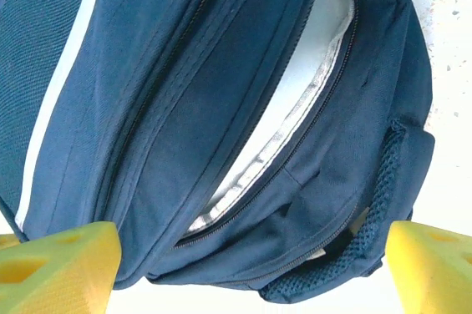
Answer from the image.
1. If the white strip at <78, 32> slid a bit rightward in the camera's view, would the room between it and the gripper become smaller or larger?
Smaller
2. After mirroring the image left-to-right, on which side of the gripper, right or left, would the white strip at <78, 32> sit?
Right
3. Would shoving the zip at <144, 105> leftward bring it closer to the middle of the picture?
No
